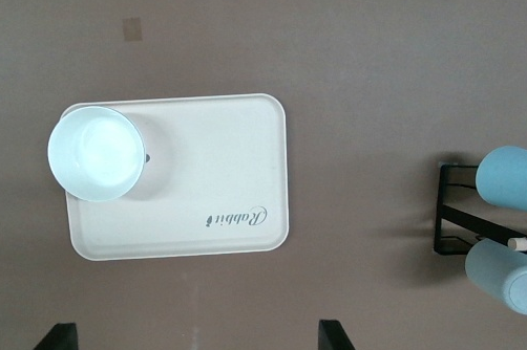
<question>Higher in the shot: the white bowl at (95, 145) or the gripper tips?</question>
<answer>In the shot, the white bowl at (95, 145) appears higher than the gripper tips.</answer>
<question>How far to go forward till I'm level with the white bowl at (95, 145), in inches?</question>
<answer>I'd say 15.2 in.</answer>
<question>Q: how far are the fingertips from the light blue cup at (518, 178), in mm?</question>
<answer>Around 440 mm to the light blue cup at (518, 178).</answer>
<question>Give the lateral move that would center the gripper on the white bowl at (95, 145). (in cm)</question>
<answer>Something like 16.5 cm to the left.</answer>
